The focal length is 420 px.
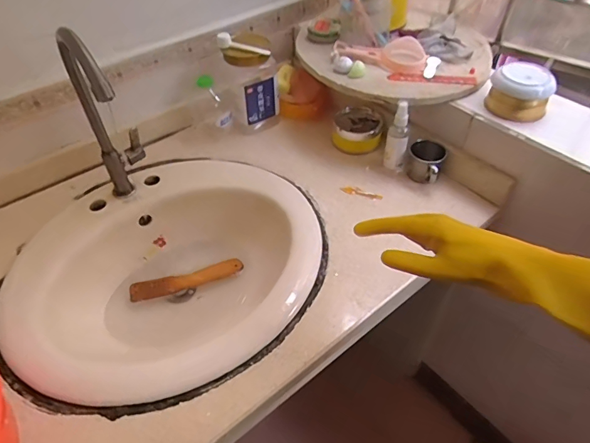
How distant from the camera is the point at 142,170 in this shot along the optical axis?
2.650 ft

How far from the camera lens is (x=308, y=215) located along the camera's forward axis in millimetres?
743

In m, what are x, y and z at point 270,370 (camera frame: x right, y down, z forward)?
(-0.032, 0.195, 0.553)

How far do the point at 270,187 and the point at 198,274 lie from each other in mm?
210

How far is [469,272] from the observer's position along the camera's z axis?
1.330 feet

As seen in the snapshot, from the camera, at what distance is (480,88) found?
30.45 inches

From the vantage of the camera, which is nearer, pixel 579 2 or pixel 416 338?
pixel 579 2

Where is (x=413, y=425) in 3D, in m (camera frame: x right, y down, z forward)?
(0.349, 0.598, 1.239)

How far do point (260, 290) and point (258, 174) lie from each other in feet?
0.73

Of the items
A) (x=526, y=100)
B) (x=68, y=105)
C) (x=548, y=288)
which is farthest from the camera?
(x=68, y=105)

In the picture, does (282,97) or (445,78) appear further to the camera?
(282,97)

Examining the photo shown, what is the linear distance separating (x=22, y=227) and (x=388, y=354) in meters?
1.06

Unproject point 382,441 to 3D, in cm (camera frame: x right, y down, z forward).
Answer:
(25.2, 63.1, 121.1)

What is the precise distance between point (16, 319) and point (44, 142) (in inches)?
13.92

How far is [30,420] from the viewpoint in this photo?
1.688 feet

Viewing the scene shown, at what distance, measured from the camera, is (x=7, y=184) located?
2.552 feet

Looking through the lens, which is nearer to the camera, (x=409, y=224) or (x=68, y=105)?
(x=409, y=224)

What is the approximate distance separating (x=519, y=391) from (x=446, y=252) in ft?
2.57

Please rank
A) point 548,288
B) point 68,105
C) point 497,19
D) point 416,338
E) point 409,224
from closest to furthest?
1. point 548,288
2. point 409,224
3. point 68,105
4. point 497,19
5. point 416,338

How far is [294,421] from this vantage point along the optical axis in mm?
1212

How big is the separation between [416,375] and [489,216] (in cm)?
75.4

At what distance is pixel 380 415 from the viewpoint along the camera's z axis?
125.1 cm

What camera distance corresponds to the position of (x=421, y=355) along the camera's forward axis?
4.224ft
